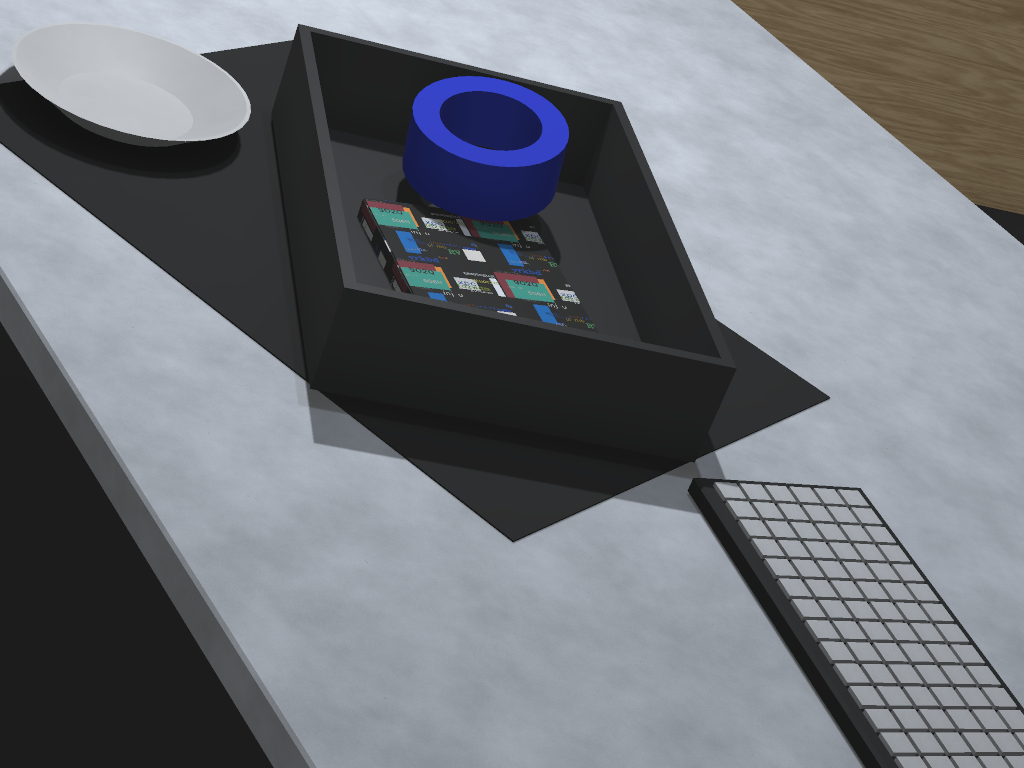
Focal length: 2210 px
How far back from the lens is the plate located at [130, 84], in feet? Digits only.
5.3
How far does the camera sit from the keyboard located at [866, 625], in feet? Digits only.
4.3
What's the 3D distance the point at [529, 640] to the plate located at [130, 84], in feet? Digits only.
2.0
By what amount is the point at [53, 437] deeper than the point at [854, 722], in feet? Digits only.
5.3
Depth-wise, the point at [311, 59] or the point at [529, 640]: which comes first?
point at [529, 640]
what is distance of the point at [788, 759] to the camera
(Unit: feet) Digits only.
3.9
